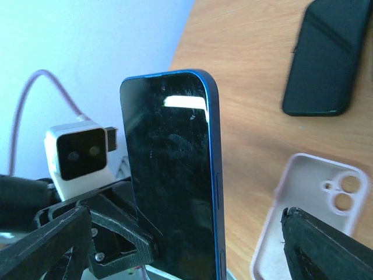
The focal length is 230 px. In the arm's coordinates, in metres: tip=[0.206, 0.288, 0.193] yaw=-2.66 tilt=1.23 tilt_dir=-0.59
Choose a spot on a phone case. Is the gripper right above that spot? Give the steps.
Phone case: pixel (308, 204)
Spot straight below the gripper: (364, 245)
Error right in the picture ≈ -0.036 m
Error up in the picture ≈ 0.041 m
Picture right, in the arm's axes = (cos(yaw), sin(yaw)) = (cos(-2.66), sin(-2.66)) = (-0.886, -0.463)
Picture up, in the arm's axes = (-sin(yaw), cos(yaw)) = (0.463, -0.886)
Move = error right × picture right + error up × picture up = -0.036 × (-0.886, -0.463) + 0.041 × (0.463, -0.886) = (0.051, -0.020) m
Target = tip + move = (0.206, 0.288) + (0.051, -0.020) = (0.257, 0.268) m
Length of the move = √(0.051² + (-0.020)²) = 0.055 m
Lined up (within 0.02 m)? 0.055 ≥ 0.02, so no
